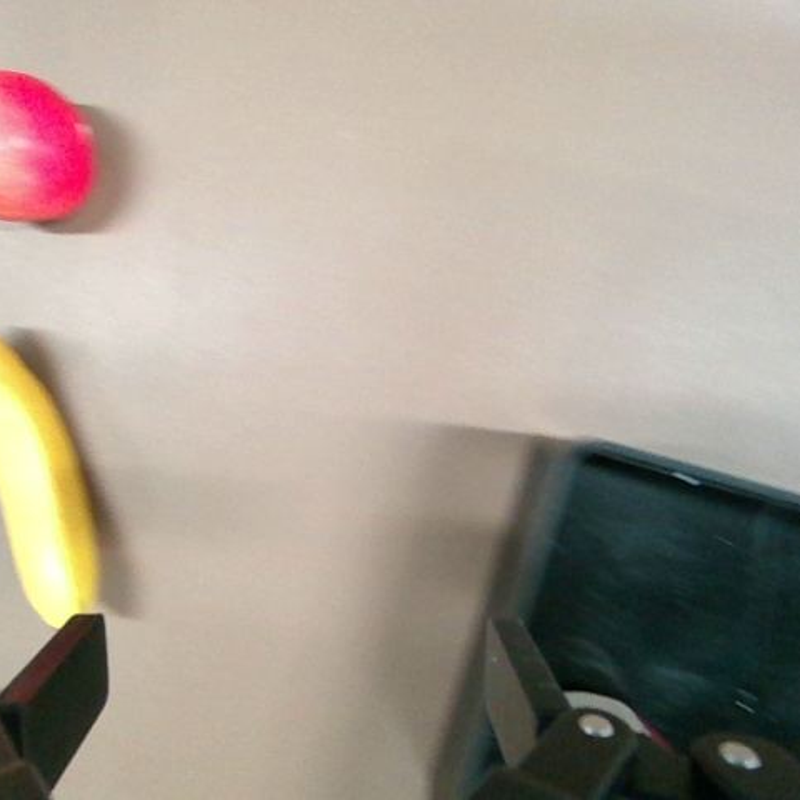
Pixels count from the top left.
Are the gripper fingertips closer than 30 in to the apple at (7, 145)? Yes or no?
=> Yes.
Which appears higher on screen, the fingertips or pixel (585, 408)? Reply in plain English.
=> Pixel (585, 408) is higher in the frame.
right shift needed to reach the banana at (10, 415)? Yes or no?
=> No.
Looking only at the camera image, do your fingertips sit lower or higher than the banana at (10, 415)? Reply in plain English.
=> The fingertips are lower in the camera image.
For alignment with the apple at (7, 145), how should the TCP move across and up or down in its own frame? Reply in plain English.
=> To center the apple at (7, 145) on the tool axis, the gripper moves 5.9 in left and 6.9 in up.
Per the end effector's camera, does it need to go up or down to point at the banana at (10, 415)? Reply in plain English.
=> In this camera frame, the fingers aim at the banana at (10, 415) once they move up.
